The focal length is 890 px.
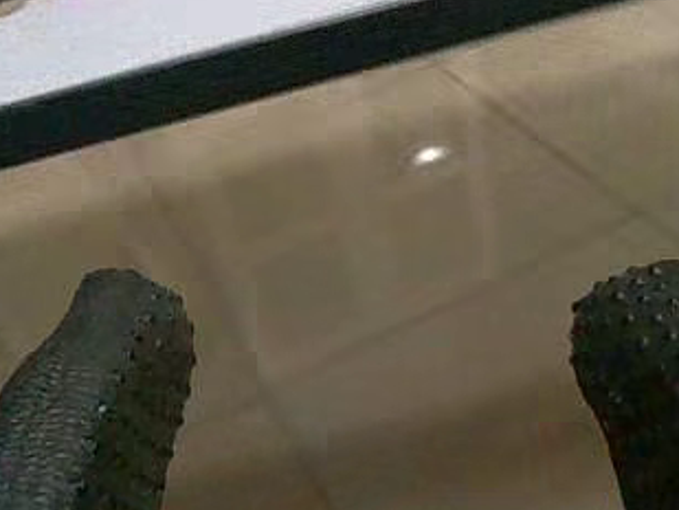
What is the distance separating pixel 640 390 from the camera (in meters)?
0.089

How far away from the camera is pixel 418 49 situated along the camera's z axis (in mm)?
227

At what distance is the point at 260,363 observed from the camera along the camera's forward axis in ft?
3.396

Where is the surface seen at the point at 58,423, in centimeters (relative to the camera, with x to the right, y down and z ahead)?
(-2.2, 1.3, 6.9)

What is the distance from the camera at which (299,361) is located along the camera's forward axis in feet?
3.350

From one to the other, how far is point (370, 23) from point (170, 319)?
0.458ft

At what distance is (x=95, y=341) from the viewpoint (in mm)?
81

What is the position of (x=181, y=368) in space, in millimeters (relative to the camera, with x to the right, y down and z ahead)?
(-18, 13, 101)

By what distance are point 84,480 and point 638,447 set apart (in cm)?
5.4

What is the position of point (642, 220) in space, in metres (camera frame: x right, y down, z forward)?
(0.362, -0.041, 1.066)

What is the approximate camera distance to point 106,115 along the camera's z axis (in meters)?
0.224

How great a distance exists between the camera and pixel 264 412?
0.978 metres

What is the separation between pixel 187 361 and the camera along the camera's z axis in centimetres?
10.4

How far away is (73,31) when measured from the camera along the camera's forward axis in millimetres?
239
